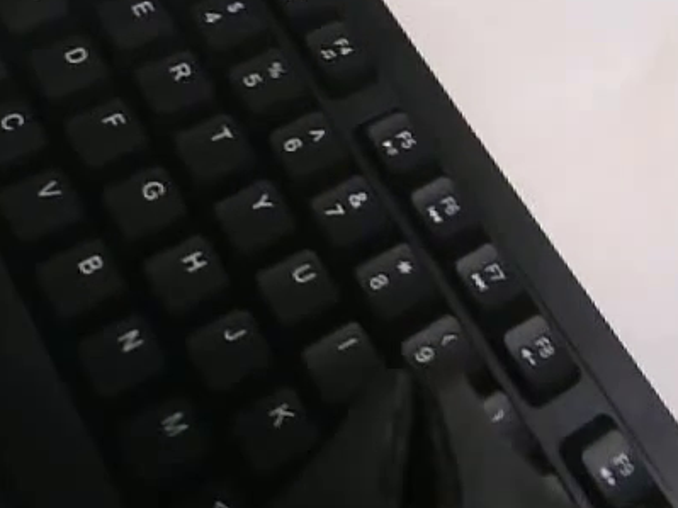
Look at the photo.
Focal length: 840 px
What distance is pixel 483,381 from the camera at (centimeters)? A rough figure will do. 18 centimeters
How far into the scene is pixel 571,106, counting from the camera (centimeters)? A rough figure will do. 23 centimeters
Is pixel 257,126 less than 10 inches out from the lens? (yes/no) yes
